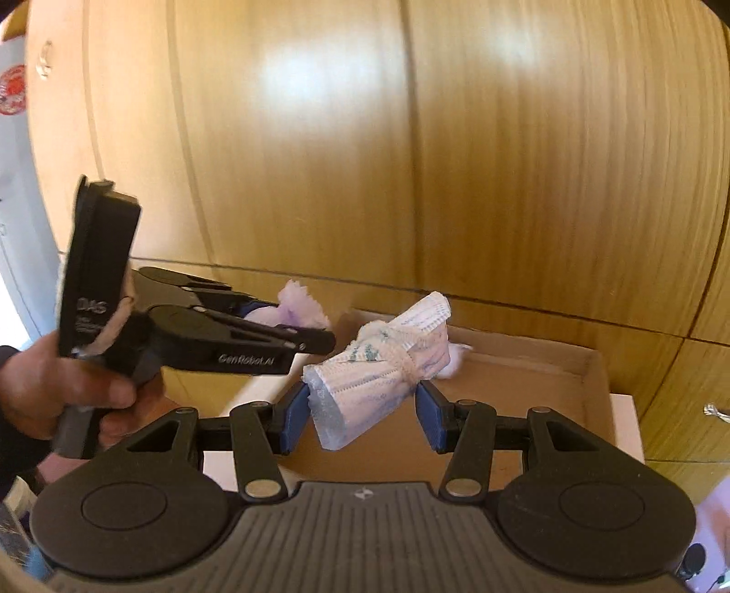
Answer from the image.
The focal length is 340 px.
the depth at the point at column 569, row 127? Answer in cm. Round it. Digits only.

25

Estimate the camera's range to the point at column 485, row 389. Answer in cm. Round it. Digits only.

36

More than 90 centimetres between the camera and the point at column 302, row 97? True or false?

false

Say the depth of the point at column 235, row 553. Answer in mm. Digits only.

36

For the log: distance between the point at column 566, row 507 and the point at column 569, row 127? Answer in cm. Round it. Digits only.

33

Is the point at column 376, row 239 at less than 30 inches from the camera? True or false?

true

